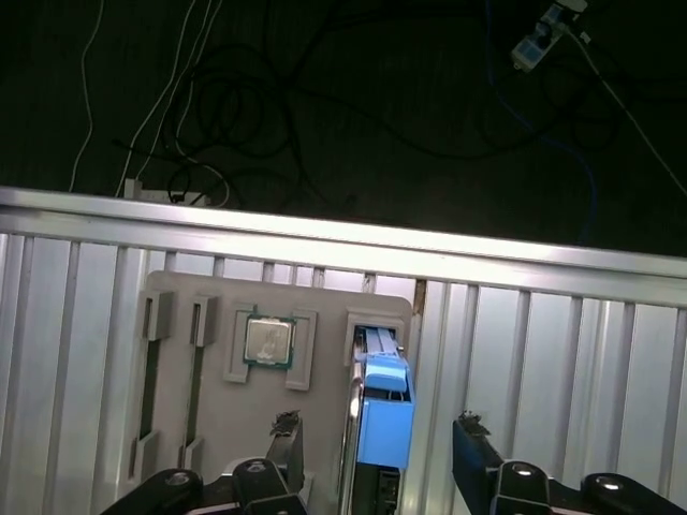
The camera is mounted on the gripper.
As the crow flies, the disk seen at [383, 412] to the grey holder tray seen at [323, 295] is 0.160 m.
The distance of the ribbed metal desk seen at [558, 355] from the processor chip seen at [269, 341] is about 0.221 m.
For the disk seen at [383, 412] versus the processor chip seen at [269, 341], closer to the camera is the disk.
The estimated depth of the ribbed metal desk seen at [558, 355] from the camera is 0.324 m.
From where the picture was taken, the grey holder tray seen at [323, 295] is about 0.324 m away.
The picture puts point [91, 61] at a depth of 1.207 m.
The distance from point [91, 61] to point [377, 423] is 1.425 m.
Comparing point [249, 313] with point [385, 208], the nearer to the camera is point [249, 313].
